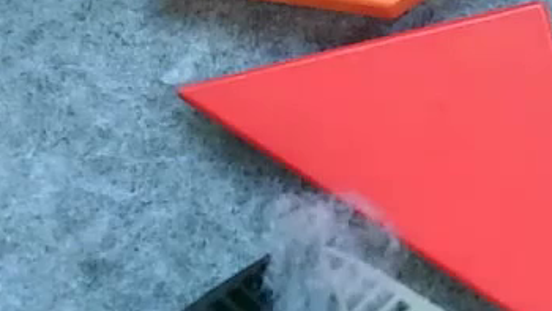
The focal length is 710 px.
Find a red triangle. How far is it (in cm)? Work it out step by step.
Location: (440, 127)
Edge pixels: (407, 242), (549, 24)
Apparent size = sqrt((549 - 407)^2 + (242 - 24)^2) = 260 px
Real size ≈ 4.4 cm
Distance = focal length * real size / apparent size = 710 * 4.4 / 260 = 12.0 cm
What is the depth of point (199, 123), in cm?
13.6
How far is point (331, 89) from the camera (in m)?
0.125
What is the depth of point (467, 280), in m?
0.120
